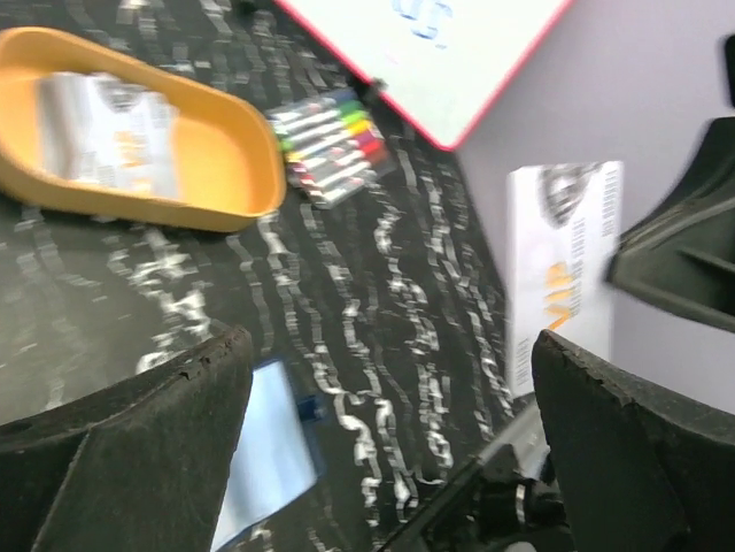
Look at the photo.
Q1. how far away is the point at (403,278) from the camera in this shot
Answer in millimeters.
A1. Around 558 mm.

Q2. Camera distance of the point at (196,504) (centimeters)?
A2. Around 11.0 cm.

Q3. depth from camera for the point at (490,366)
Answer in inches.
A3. Around 25.3 in.

